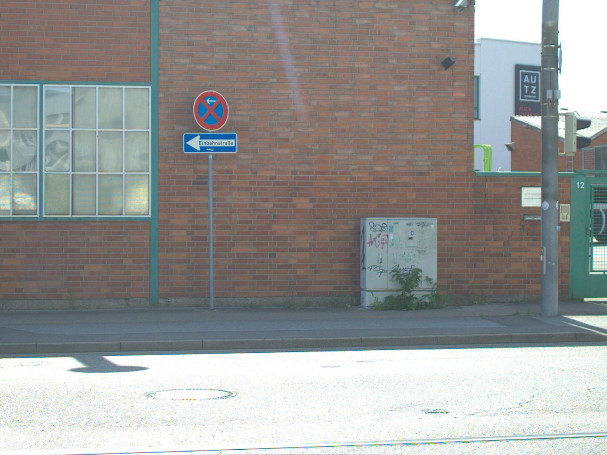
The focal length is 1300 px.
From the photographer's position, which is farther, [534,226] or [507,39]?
[507,39]

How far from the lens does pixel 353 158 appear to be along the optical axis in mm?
20013

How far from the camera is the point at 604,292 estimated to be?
68.5ft

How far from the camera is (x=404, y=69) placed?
2014 centimetres

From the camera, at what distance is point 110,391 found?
452 inches

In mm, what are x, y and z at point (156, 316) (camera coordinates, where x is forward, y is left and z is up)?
(18687, 2115, -1267)

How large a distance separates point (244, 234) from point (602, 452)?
11975 millimetres

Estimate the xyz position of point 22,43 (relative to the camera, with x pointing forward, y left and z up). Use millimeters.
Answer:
(19082, 4137, 2700)

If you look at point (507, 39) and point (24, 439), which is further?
point (507, 39)

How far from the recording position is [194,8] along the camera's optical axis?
64.1ft

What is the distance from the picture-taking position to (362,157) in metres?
20.0

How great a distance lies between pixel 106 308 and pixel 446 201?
549cm

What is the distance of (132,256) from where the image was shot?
19.4 meters

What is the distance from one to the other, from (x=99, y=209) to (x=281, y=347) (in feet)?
15.1

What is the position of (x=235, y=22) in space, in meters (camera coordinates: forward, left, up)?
(19.63, 1.03, 3.09)

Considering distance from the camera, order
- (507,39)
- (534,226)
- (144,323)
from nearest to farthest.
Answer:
(144,323)
(534,226)
(507,39)

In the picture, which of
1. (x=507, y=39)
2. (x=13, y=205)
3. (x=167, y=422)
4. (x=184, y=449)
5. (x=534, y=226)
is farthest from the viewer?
(x=507, y=39)

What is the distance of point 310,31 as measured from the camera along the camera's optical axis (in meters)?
19.9

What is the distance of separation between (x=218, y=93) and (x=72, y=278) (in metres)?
3.49

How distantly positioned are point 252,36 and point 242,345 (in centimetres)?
572

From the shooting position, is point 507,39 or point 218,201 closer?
point 218,201

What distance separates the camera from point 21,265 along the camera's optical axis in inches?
754

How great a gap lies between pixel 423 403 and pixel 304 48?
10.1m
